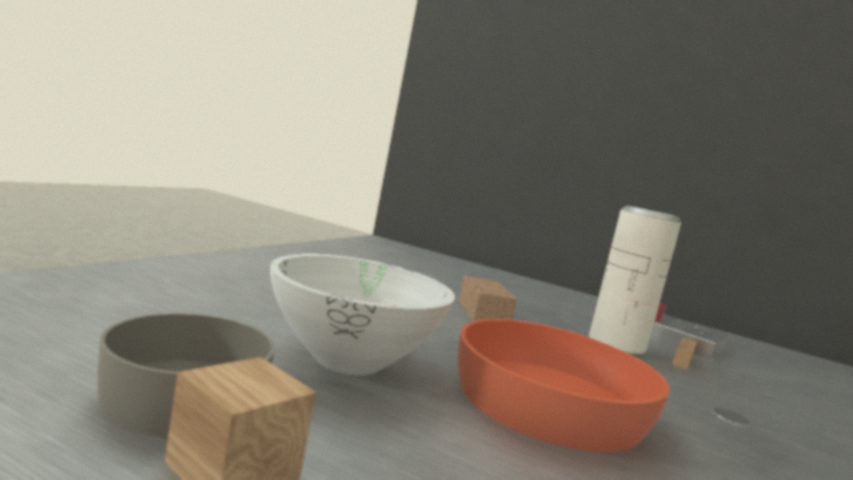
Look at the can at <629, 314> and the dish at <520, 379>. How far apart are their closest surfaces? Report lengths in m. 0.102m
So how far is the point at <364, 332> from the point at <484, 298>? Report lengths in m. 0.229m
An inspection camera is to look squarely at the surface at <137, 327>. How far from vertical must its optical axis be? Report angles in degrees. 89 deg
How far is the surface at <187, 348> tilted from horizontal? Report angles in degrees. 84 deg
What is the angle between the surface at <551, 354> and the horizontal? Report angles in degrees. 75 deg
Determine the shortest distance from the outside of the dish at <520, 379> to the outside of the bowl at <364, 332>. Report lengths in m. 0.016m
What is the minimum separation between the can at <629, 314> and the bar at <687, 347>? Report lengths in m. 0.025m
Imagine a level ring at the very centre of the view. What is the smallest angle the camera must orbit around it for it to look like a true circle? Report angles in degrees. 82 deg
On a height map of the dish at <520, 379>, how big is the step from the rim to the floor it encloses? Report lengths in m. 0.030m
